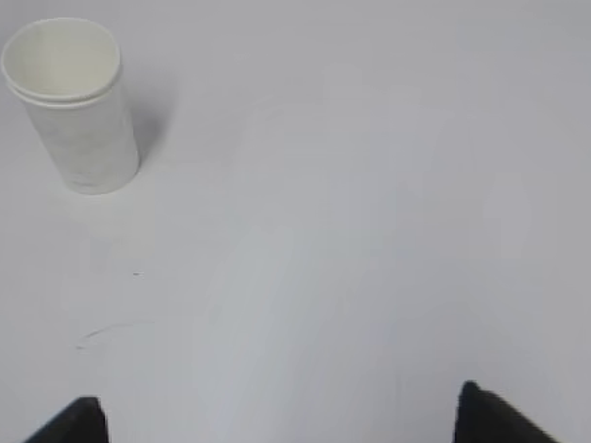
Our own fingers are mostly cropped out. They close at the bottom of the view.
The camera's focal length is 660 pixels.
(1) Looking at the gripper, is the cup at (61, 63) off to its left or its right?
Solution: Left.
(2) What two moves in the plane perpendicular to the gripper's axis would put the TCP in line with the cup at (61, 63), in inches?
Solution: Left 5.1 inches; up 1.4 inches.
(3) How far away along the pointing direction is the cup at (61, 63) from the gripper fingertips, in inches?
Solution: 13.3 inches.
